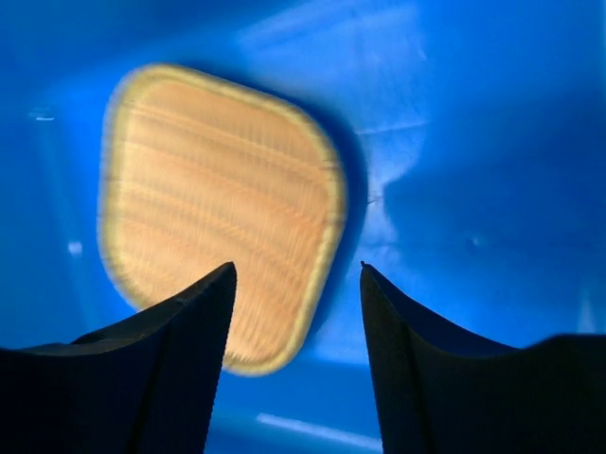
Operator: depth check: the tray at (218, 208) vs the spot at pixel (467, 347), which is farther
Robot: the tray at (218, 208)
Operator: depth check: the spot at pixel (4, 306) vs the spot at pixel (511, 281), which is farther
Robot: the spot at pixel (4, 306)
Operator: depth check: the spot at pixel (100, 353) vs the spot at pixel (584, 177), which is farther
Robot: the spot at pixel (584, 177)
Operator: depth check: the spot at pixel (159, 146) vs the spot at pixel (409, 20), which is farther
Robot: the spot at pixel (159, 146)
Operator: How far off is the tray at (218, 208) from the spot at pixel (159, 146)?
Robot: 2.5 inches
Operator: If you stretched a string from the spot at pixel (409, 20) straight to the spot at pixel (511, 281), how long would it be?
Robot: 5.9 inches
